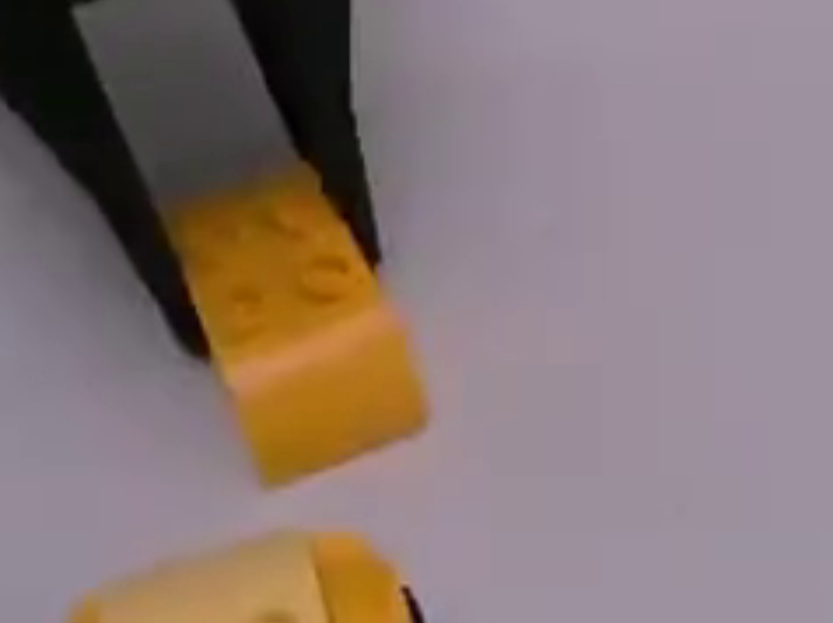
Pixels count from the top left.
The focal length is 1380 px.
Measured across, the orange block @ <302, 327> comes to 3 cm.
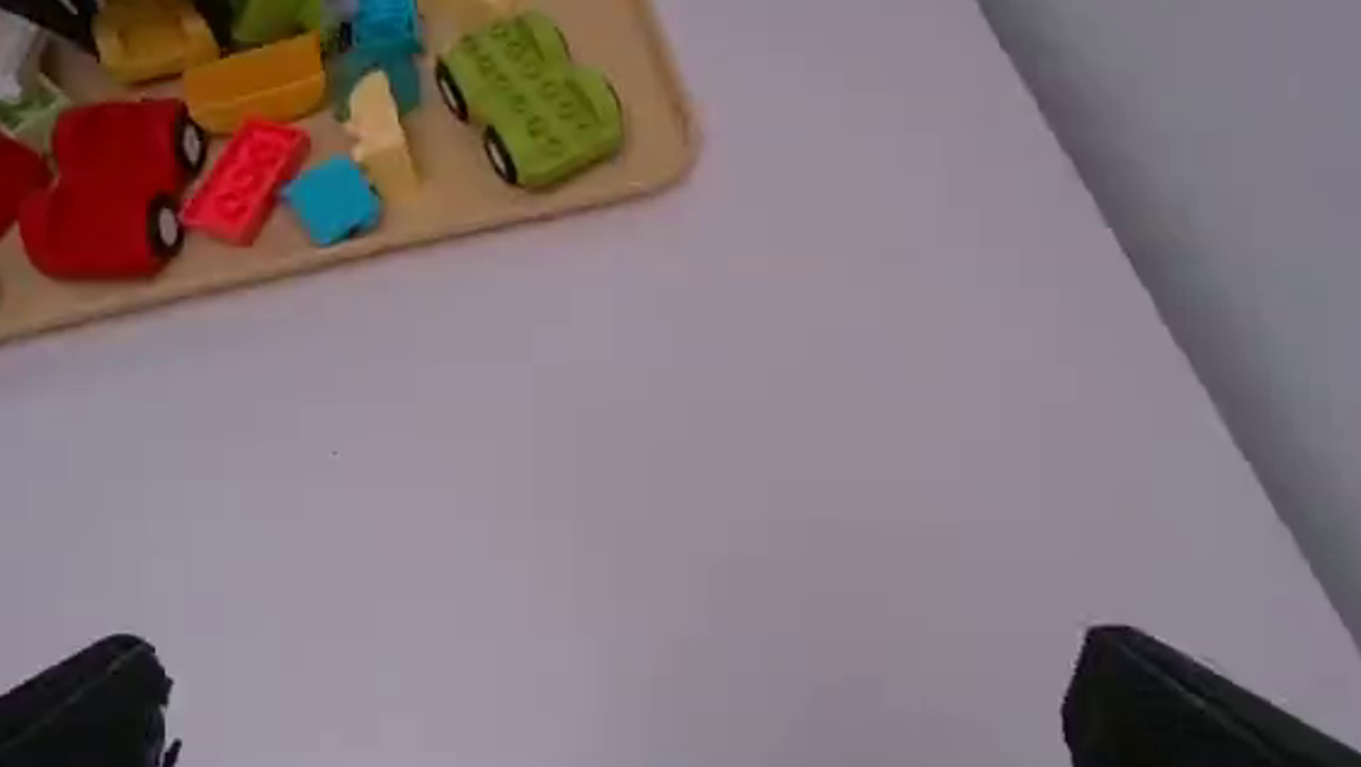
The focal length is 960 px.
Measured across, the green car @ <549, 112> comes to 6 cm.
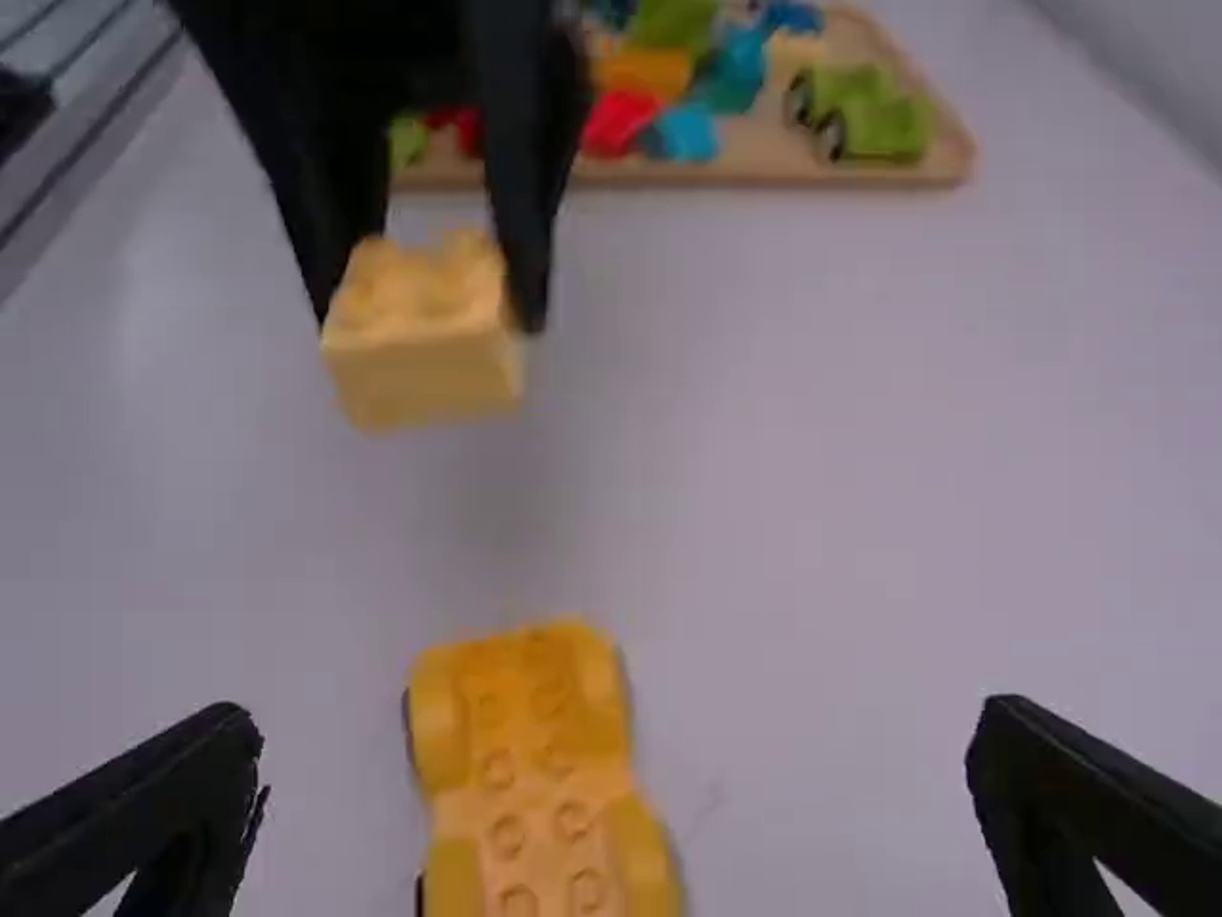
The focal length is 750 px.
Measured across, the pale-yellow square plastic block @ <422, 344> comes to 3 cm.
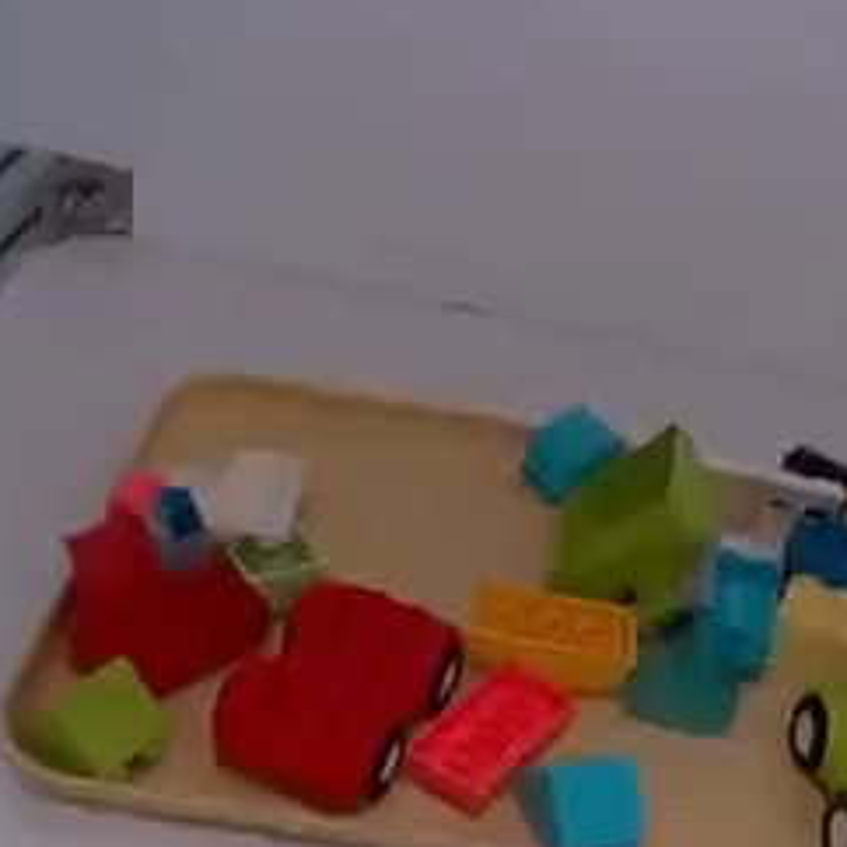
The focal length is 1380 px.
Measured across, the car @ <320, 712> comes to 6 cm.
